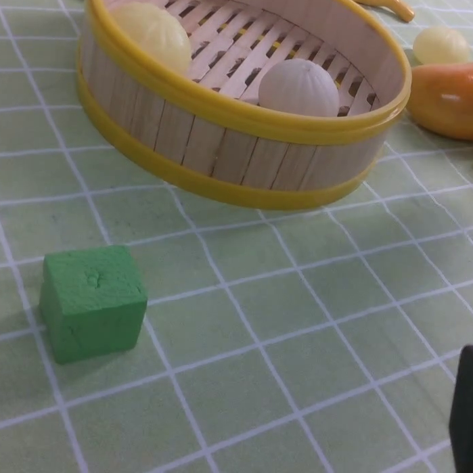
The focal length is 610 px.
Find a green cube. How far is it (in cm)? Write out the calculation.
Location: (94, 292)
Opposite edges: (82, 250), (105, 354)
Size in the image = √((105 - 82)² + (354 - 250)²) = 107 px
Real size ≈ 4.6 cm
Depth = focal length × real size / size in the image = 610 × 4.6 / 107 = 26.2 cm
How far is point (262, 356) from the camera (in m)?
0.295
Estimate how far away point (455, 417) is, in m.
0.118
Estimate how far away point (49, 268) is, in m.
0.253
